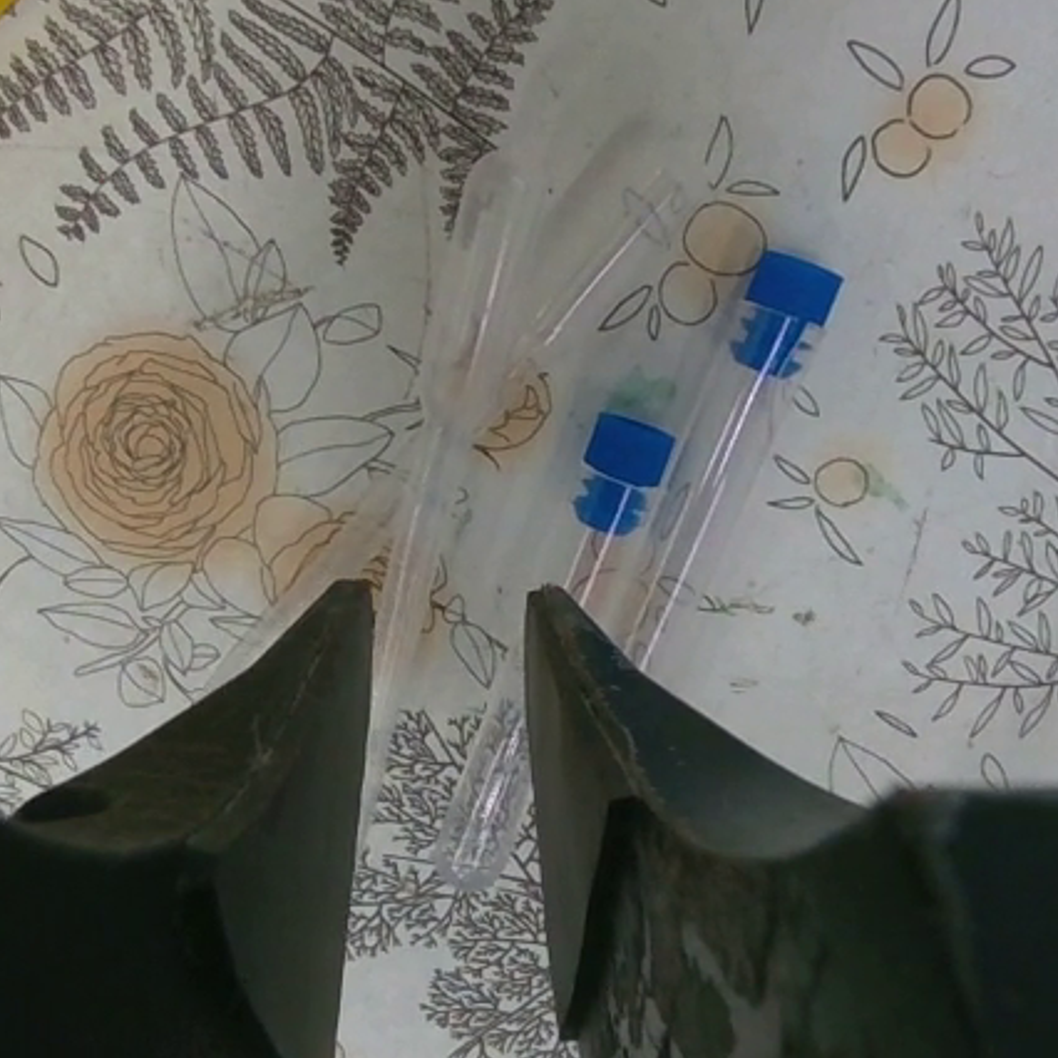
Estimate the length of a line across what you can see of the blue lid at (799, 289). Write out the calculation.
Physical size ≈ 1.2 cm
Opposite edges: (754, 274), (832, 300)
Size in pixels = √((832 - 754)² + (300 - 274)²) = 82 px
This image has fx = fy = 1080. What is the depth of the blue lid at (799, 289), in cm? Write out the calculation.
Distance from the camera = focal length × physical size / size in pixels = 1080 × 1.2 / 82 = 15.8 cm
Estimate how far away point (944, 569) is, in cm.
17.3
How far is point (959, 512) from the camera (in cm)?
17.1
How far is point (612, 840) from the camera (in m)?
0.07
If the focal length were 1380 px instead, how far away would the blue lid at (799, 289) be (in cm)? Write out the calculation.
Distance from the camera = focal length × physical size / size in pixels = 1380 × 1.2 / 82 = 20.2 cm
